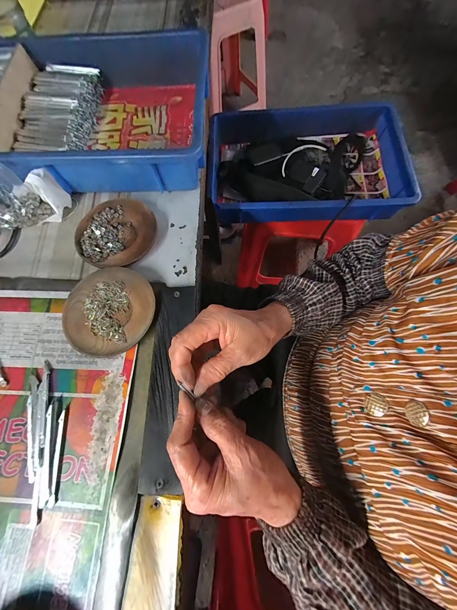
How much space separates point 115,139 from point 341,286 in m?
0.460

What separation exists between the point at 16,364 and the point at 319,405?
384mm

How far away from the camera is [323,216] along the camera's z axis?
0.522m

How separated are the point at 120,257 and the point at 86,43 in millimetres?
412

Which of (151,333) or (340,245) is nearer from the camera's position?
(151,333)

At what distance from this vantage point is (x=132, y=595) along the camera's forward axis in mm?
215

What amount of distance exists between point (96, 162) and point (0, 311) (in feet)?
0.786

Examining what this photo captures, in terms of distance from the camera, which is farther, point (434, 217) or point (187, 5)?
point (187, 5)

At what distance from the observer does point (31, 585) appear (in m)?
0.223

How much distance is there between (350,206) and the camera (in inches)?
18.81

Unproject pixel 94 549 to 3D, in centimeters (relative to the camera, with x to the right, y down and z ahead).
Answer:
(-13.0, 23.7, 22.7)

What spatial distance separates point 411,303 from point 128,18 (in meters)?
0.915

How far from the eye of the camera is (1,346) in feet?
0.990

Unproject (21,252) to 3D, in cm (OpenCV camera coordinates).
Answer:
(-30.9, -7.8, 34.9)

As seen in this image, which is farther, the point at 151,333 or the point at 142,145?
the point at 142,145

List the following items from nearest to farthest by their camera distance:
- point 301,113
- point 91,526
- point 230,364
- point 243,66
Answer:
1. point 230,364
2. point 91,526
3. point 301,113
4. point 243,66

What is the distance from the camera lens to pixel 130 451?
257 mm

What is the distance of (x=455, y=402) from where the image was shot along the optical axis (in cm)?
17.7

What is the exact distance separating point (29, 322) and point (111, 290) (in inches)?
4.59

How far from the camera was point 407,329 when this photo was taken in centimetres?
20.9

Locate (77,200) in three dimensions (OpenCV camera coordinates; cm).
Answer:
(-24.5, -17.0, 38.0)

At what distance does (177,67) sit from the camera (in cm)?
43.5

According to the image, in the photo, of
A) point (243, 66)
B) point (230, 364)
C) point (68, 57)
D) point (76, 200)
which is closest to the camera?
point (230, 364)
